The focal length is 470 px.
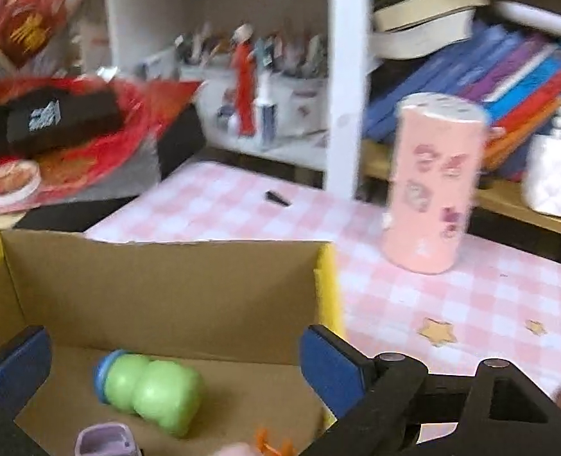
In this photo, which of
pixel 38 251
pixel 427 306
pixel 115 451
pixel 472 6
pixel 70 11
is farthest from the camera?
pixel 70 11

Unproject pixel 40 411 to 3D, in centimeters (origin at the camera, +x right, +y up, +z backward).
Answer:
(-17.0, -13.8, -30.2)

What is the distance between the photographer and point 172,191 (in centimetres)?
59.7

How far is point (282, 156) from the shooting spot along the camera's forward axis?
27.53 inches

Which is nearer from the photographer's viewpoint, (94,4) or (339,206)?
(339,206)

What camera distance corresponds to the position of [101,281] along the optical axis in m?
0.319

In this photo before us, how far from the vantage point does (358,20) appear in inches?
19.28

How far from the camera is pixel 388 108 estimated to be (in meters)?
0.600

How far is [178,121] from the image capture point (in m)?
0.638

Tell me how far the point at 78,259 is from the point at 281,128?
0.471m

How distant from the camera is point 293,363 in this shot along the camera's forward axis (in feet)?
1.196

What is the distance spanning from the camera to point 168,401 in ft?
0.950

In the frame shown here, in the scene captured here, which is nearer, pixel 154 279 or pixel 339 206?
pixel 154 279

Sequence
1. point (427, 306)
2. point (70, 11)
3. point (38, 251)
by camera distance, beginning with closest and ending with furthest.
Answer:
point (38, 251) < point (427, 306) < point (70, 11)

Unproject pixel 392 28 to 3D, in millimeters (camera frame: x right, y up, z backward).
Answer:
(142, 231, -526)

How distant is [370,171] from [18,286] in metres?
0.429

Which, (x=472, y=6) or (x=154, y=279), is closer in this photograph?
(x=154, y=279)

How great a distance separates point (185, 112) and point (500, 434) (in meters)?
0.643

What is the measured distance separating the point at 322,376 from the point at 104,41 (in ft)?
2.658

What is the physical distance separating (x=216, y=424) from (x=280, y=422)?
0.045 m

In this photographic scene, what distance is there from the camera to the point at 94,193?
0.520m

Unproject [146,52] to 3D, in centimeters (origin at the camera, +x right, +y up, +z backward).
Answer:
(-22.4, 30.7, -77.6)
